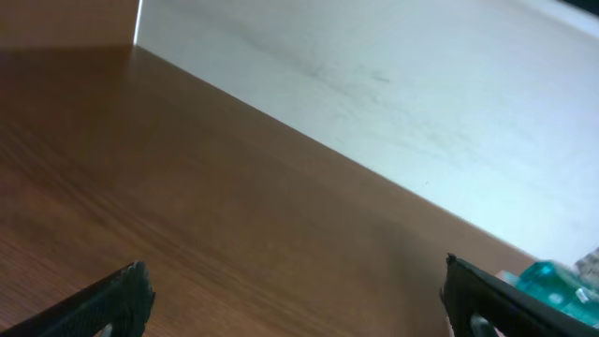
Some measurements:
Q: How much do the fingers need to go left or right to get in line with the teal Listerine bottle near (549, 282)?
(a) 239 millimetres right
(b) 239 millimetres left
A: (a) 239 millimetres right
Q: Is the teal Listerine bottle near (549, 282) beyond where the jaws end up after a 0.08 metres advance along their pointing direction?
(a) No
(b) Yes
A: (b) Yes
